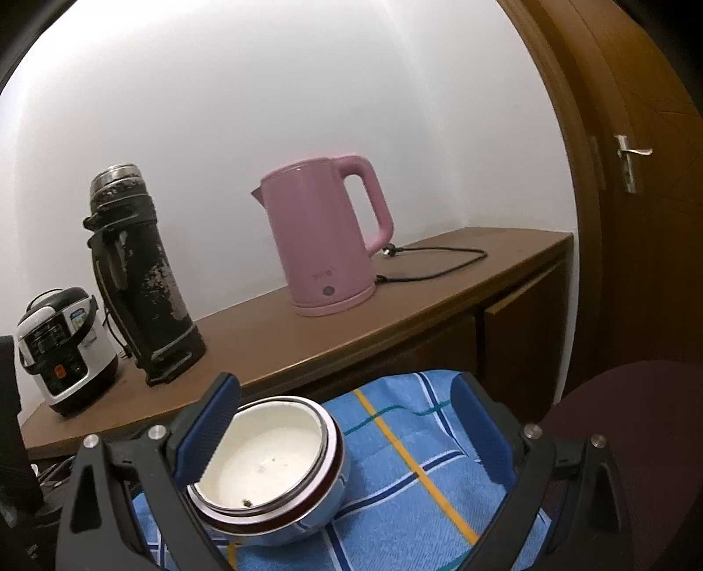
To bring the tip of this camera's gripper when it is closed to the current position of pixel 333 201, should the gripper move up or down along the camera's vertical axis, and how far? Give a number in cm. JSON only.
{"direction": "up", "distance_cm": 18.2}

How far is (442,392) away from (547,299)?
350 mm

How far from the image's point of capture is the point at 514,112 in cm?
43.0

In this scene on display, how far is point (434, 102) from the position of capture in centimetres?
65.1

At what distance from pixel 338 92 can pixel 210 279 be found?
601 millimetres

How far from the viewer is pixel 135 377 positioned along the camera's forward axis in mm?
363

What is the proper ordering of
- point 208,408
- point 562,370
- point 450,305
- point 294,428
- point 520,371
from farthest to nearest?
point 562,370 > point 520,371 > point 450,305 > point 294,428 > point 208,408

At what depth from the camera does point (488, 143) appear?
556 millimetres

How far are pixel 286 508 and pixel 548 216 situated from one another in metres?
0.71

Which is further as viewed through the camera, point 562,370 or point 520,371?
point 562,370

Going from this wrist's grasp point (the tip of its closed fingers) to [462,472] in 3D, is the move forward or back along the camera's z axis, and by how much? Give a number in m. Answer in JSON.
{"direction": "forward", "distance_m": 0.025}

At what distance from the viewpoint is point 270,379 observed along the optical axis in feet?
0.92

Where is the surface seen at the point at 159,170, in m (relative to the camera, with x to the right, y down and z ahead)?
(-0.454, -0.323, 0.493)

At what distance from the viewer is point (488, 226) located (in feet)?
2.28

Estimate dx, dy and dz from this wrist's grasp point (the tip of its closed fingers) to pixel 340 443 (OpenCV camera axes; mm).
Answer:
(-3, 52, 22)

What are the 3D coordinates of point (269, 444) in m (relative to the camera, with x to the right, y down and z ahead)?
(-0.060, 0.119, 0.195)

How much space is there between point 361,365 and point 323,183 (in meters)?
0.26

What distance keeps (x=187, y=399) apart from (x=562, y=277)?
708 millimetres

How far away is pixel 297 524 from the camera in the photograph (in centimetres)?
10.8

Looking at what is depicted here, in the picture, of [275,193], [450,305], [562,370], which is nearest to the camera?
[450,305]

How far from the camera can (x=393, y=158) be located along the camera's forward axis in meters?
0.67

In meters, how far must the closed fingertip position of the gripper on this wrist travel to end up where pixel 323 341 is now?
0.19

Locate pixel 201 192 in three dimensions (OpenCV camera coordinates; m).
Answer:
(-0.340, -0.261, 0.545)

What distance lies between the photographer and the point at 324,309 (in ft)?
1.30

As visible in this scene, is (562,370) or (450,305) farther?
(562,370)

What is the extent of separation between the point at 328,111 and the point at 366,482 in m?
0.76
